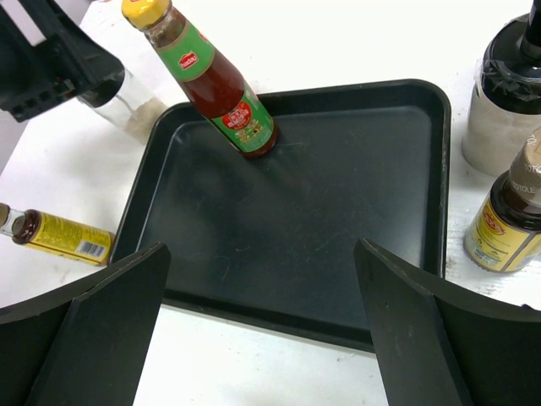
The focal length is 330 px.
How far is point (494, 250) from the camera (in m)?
0.21
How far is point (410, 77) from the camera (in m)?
0.33
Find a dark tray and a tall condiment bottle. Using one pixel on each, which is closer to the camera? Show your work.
Dark tray: pixel (338, 220), depth ≈ 30.9 cm
Tall condiment bottle: pixel (221, 89), depth ≈ 27.9 cm
Comparison: 27.9 < 30.9
Closer to the camera: tall condiment bottle
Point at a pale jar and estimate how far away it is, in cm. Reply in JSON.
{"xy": [505, 110], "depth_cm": 20.0}
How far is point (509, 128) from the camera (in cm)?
21.2
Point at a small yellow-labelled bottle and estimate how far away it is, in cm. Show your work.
Pixel: (61, 235)
Opposite edges: (49, 252), (58, 217)
Span in the image = √((58 − 49)² + (252 − 217)²) = 36 px
Actual span ≈ 3.7 cm
Distance from the camera = focal length × actual span / span in the image = 330 × 3.7 / 36 = 33.9 cm
